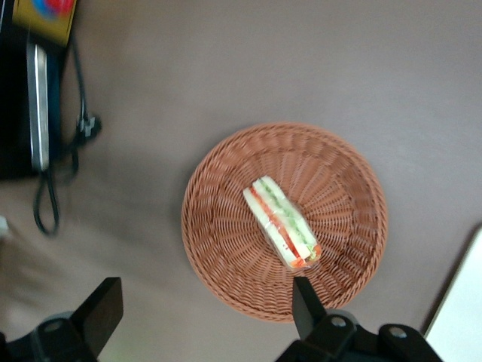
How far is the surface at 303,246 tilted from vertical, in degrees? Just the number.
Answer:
66
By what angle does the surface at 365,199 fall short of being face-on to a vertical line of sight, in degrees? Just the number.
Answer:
61
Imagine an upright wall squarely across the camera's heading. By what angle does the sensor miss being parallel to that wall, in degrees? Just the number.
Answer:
80
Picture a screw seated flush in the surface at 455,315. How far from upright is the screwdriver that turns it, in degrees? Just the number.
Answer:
0
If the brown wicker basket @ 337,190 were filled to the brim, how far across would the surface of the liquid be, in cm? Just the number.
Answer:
27.5
